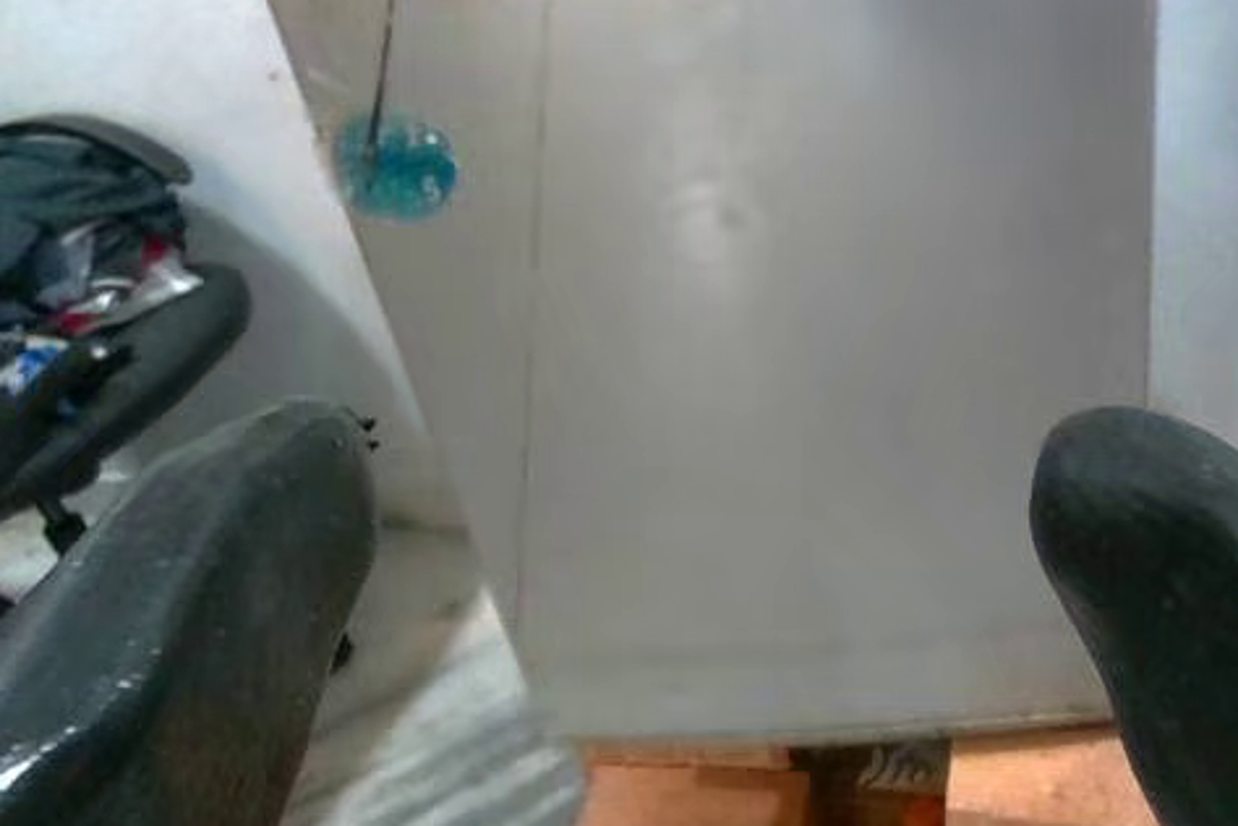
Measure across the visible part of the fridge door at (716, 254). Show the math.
Actual span ≈ 47.5 cm
Endpoints: (364, 254), (1153, 254)
Span in pixels = 1153 - 364 = 789 px
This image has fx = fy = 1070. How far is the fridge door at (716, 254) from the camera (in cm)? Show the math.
Depth = focal length × actual span / span in pixels = 1070 × 47.5 / 789 = 64.4 cm
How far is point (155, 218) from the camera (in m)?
1.195
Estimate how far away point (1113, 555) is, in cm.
8.7
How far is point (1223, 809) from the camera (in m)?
0.075
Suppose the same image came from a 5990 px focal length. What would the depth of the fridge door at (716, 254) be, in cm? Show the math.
Depth = focal length × actual span / span in pixels = 5990 × 47.5 / 789 = 360.6 cm
